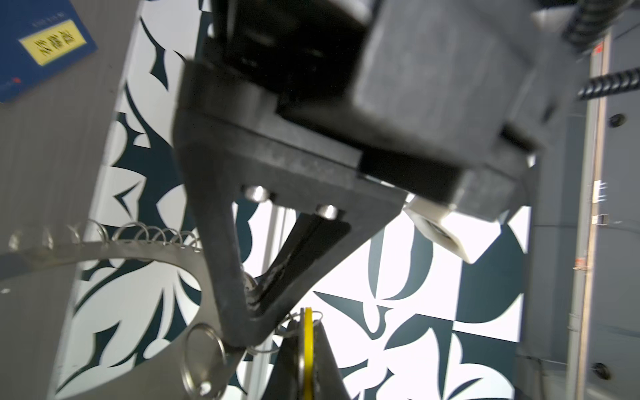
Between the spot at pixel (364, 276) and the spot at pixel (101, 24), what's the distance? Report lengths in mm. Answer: 707 mm
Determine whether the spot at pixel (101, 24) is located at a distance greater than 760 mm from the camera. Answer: No
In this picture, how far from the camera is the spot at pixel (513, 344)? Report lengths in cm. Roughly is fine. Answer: 47 cm
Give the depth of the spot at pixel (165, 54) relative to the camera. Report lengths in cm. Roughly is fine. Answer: 53 cm
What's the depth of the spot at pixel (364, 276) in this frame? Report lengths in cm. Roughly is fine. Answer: 49 cm
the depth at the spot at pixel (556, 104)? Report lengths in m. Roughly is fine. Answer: 0.04 m
